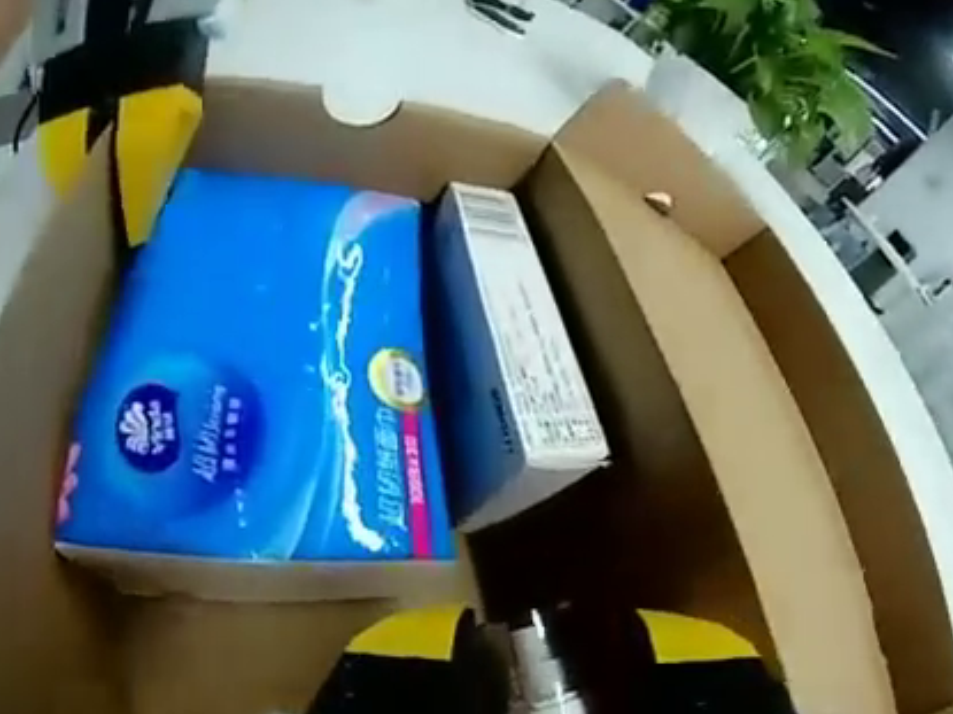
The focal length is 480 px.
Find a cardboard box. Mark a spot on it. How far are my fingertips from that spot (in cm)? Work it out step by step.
Where the fingertips would meet: pixel (574, 593), depth ≈ 12.8 cm
Cardboard box: pixel (524, 435), depth ≈ 12.2 cm
Forward = object depth - fingertip depth = 12.2 - 12.8 = -0.6 cm
Right of the fingertips ≈ -1.4 cm
Down from the fingertips ≈ -4.6 cm
Straight-line distance = √(forward² + right² + down²) = √((-0.6)² + (-1.4)² + (-4.6)²) = 4.8 cm
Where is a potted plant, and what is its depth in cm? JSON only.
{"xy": [738, 14], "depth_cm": 37.6}
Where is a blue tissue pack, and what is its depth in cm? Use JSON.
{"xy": [258, 423], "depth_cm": 9.3}
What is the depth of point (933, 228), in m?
3.476
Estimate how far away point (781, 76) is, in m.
0.419
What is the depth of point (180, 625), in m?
0.102
